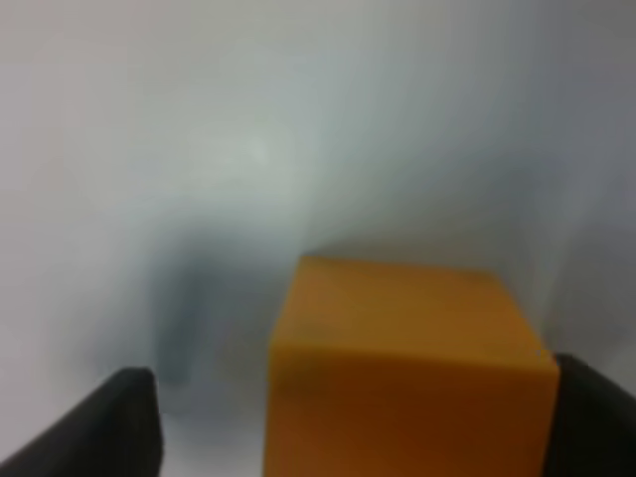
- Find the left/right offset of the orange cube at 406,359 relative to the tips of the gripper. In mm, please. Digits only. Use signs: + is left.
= -9
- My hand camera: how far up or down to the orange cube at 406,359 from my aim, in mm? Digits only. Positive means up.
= 24
